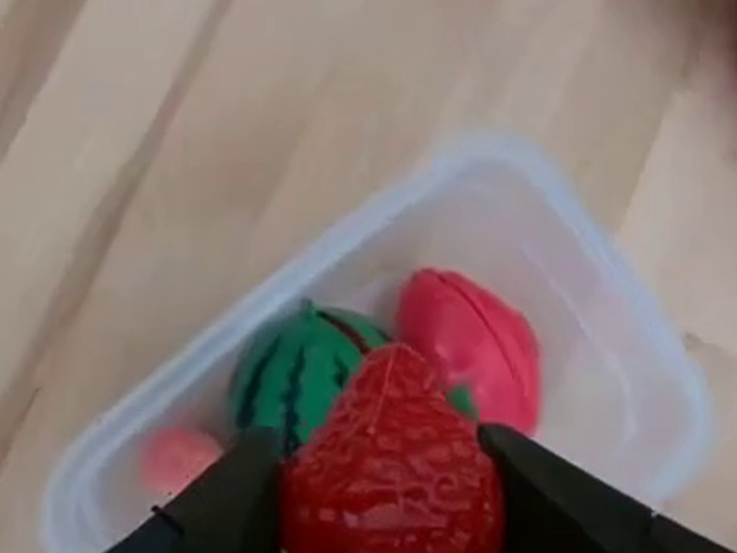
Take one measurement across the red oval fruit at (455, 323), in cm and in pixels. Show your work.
Real span ~ 6.4 cm
Endpoints: (409, 278), (541, 406)
Apparent span = sqrt((541 - 409)**2 + (406 - 278)**2) = 184 px
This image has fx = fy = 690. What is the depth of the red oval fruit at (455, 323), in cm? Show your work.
Distance = focal length * real span / apparent span = 690 * 6.4 / 184 = 24.0 cm
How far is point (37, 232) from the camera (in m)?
0.252
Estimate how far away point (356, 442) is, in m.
0.091
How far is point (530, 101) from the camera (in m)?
0.294
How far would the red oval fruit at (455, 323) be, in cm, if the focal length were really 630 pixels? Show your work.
Distance = focal length * real span / apparent span = 630 * 6.4 / 184 = 21.9 cm
